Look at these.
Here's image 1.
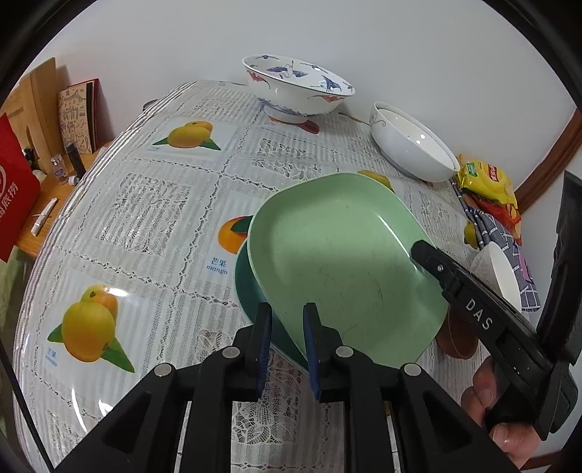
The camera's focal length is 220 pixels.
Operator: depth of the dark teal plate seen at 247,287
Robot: 0.128 m or so.
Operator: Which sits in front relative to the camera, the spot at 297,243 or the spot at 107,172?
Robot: The nearer one is the spot at 297,243.
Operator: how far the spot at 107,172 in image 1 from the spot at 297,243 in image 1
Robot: I'd say 0.225 m.
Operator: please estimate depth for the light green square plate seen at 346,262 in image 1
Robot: Roughly 0.159 m.
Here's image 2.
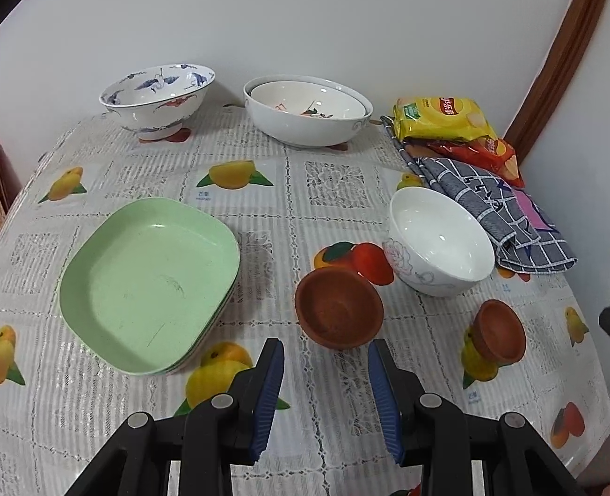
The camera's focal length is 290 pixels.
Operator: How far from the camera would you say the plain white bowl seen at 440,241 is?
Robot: Somewhere near 0.297 m.
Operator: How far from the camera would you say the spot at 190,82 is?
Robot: It's 0.399 m away.
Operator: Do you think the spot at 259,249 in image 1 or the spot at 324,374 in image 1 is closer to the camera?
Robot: The spot at 324,374 in image 1, it seems.
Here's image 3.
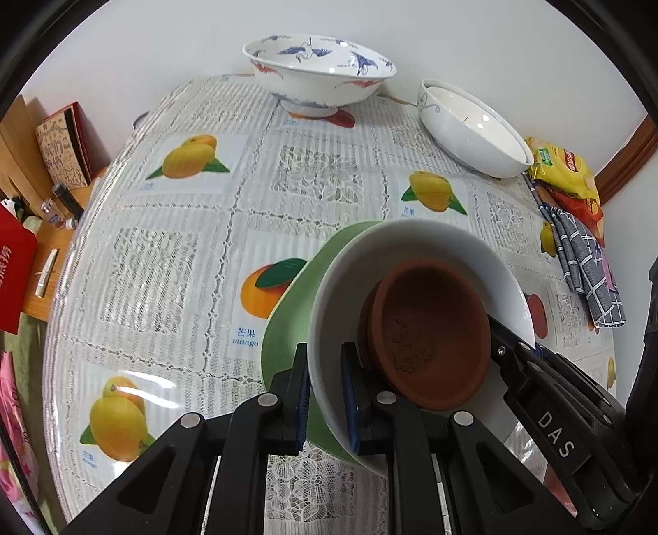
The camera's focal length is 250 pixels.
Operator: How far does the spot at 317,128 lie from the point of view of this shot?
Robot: 0.246 m, roughly.
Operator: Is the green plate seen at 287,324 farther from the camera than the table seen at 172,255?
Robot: no
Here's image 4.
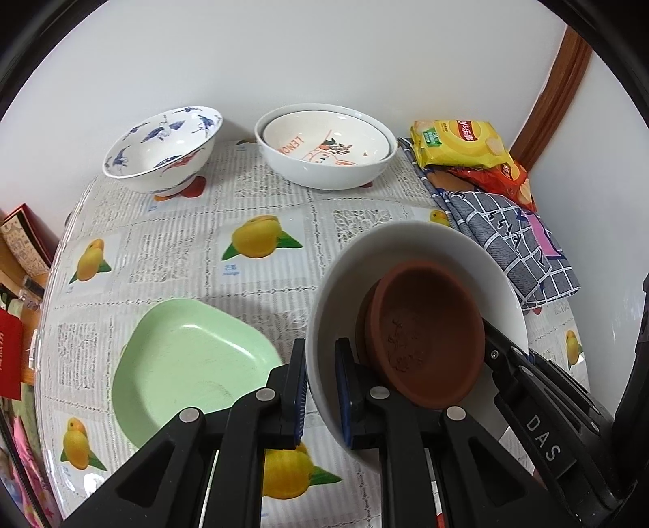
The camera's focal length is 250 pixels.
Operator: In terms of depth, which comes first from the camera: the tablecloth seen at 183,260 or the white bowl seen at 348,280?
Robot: Going with the white bowl.
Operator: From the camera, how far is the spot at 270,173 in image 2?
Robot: Looks like 0.343 m.
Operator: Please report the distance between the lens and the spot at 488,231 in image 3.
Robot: Roughly 0.240 m.
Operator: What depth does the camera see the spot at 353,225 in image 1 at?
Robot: It's about 0.173 m away.
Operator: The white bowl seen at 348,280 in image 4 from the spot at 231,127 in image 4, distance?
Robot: approx 0.389 m
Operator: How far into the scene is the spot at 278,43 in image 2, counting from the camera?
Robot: Looks like 0.403 m.
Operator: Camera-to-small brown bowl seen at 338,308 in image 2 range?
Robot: That's 0.240 m.
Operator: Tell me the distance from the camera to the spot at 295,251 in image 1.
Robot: The spot at 295,251 in image 1 sits about 0.151 m away.
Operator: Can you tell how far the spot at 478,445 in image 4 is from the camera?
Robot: It's about 0.051 m away.
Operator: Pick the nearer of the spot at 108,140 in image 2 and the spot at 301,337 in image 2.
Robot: The spot at 301,337 in image 2.
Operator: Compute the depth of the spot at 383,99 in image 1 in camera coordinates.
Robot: The spot at 383,99 in image 1 sits about 0.352 m away.
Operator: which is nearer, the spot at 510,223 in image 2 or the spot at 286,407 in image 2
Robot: Should be the spot at 286,407 in image 2.
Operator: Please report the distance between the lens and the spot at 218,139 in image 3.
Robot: Roughly 0.214 m.
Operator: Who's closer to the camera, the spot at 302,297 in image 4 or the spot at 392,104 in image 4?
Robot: The spot at 302,297 in image 4, it seems.
